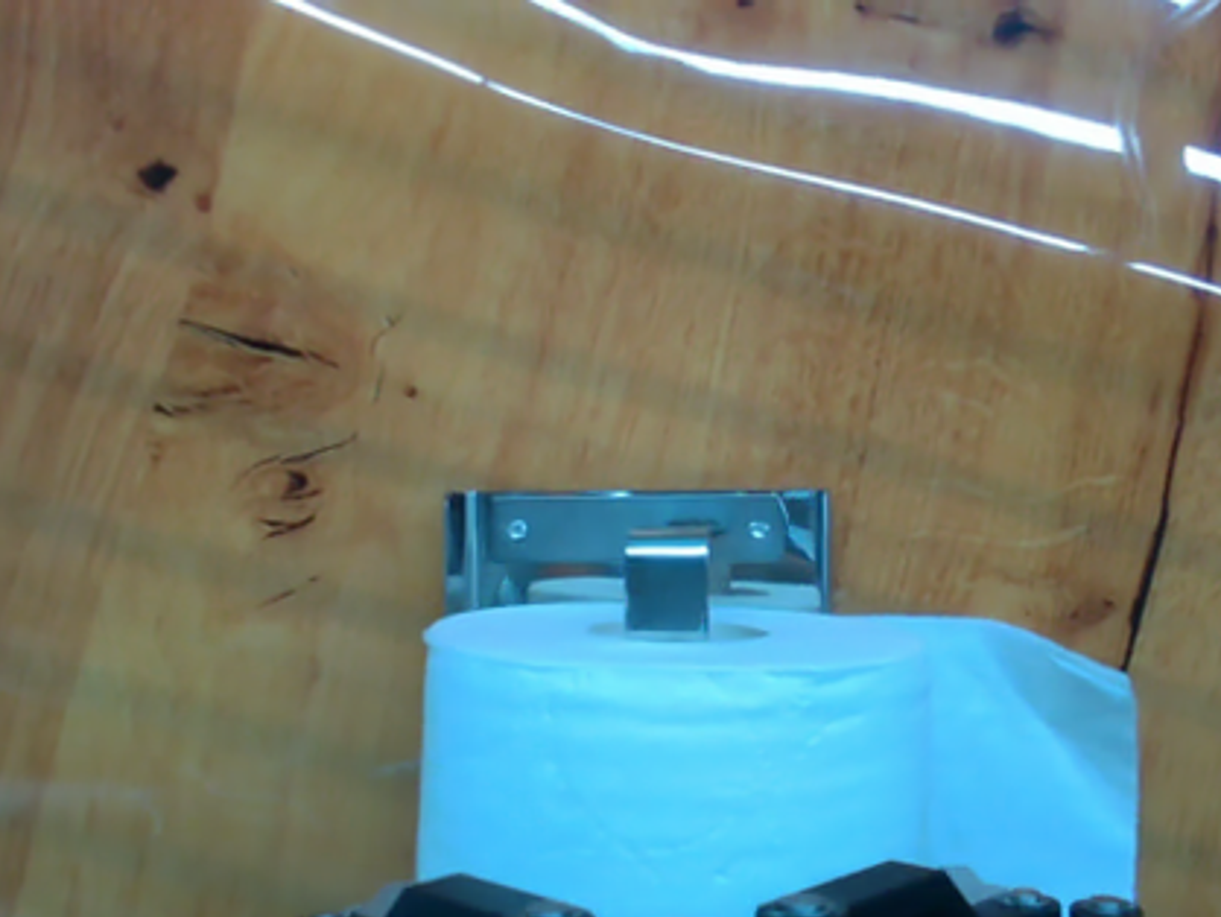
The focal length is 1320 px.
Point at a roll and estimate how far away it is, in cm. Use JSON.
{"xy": [667, 778], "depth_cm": 24.2}
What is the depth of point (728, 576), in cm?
34.9
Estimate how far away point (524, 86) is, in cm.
35.6
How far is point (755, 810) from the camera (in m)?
0.24
